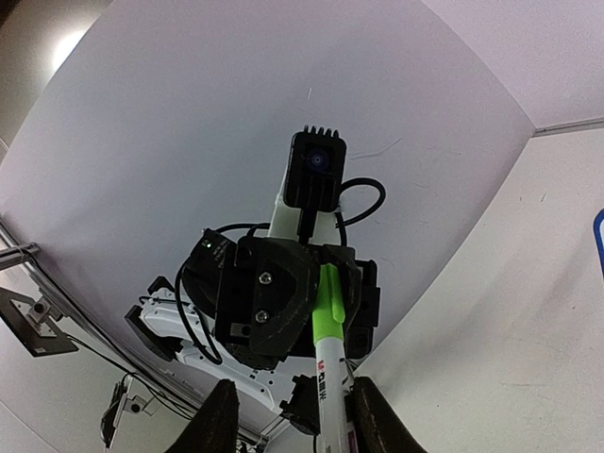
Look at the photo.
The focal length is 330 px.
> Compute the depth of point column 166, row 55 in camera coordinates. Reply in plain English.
It's roughly 22.6 in from the lens.
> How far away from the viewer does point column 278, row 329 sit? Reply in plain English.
The depth is 5.7 in.
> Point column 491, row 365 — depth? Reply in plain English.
Depth: 14.9 in.
